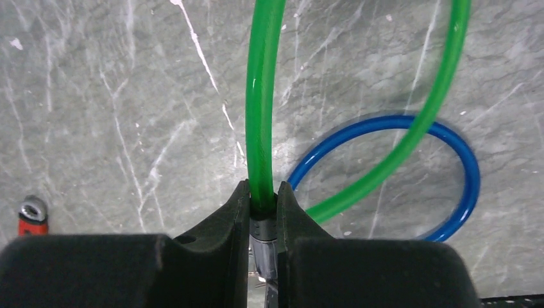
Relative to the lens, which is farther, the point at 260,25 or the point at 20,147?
the point at 20,147

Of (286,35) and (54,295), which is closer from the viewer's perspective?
(54,295)

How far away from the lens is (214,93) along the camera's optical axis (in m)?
0.269

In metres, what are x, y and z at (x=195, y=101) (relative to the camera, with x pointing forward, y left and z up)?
(0.276, 0.081, 0.051)

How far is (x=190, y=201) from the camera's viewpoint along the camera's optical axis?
0.335 m

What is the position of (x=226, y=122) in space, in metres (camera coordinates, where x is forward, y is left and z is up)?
(0.282, 0.051, 0.030)

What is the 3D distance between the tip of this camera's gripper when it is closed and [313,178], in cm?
15.4

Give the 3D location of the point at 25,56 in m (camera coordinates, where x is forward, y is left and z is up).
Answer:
(0.279, 0.255, 0.098)

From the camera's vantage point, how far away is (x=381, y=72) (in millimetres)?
240

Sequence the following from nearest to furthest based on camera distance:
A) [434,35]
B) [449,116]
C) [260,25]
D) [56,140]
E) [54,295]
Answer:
[54,295], [260,25], [434,35], [449,116], [56,140]

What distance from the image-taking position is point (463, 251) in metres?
0.313

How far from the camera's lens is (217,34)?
0.803 ft

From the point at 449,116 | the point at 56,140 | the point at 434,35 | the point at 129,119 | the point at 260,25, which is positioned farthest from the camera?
the point at 56,140

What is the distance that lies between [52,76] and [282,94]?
24.0 cm

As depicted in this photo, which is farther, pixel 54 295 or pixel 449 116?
pixel 449 116

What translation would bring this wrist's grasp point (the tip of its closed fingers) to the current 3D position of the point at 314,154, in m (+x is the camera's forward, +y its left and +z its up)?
(0.122, -0.042, 0.017)

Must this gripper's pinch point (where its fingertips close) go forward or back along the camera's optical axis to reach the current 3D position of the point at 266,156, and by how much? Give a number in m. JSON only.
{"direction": "back", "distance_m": 0.024}

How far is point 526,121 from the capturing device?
0.242 meters

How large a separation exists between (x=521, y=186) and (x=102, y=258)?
352 millimetres

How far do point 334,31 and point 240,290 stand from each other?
212 mm

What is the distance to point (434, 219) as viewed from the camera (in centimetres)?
29.9

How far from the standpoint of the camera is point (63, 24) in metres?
0.259

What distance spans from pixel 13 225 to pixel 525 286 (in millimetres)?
681

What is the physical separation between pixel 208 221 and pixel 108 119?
27.0cm

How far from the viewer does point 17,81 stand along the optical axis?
293 millimetres

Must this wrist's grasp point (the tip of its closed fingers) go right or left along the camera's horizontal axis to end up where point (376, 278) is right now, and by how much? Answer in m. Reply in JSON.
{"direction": "right", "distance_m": 0.017}

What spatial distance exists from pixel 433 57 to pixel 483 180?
136 mm
